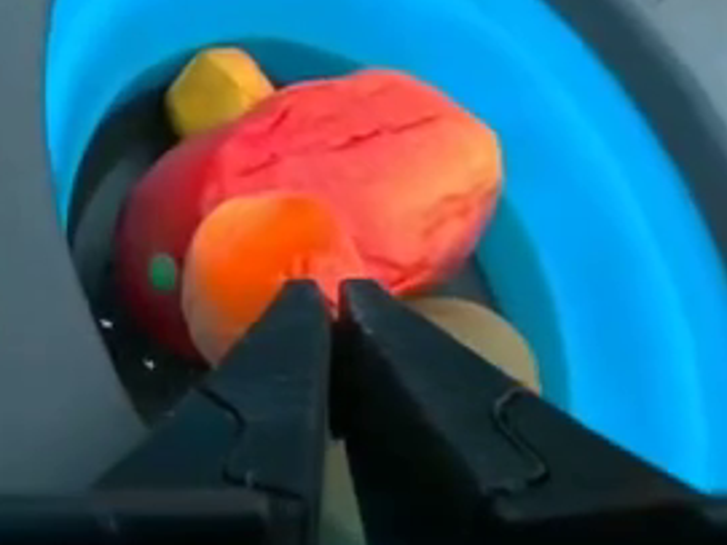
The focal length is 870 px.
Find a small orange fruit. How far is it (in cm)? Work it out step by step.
Location: (253, 261)
Edge pixels: (179, 305), (334, 218)
Span in the image = √((334 − 179)² + (305 − 218)²) = 178 px
True span ≈ 2.7 cm
Distance from the camera = focal length × true span ÷ span in the image = 870 × 2.7 ÷ 178 = 13.2 cm
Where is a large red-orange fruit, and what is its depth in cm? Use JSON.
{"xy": [352, 167], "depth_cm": 16.8}
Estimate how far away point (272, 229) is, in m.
0.127
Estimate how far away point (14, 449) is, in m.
0.091
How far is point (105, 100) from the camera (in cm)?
18.9
